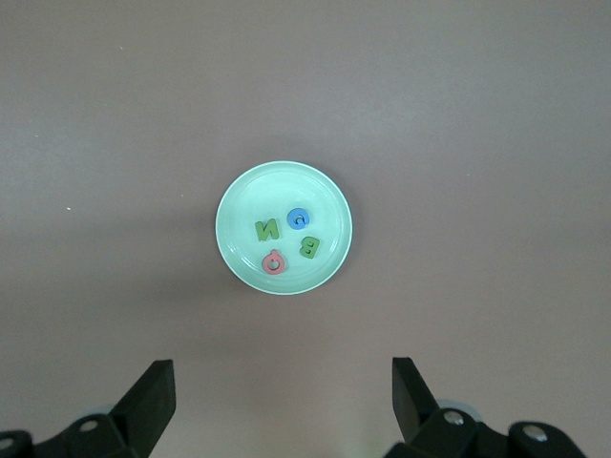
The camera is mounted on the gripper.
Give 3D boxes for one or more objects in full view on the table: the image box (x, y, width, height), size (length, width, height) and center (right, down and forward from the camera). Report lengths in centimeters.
- mint green plate: [216, 161, 136, 134], [19.4, 19.2, 1.6], [-3.2, 0.0, 54.9] cm

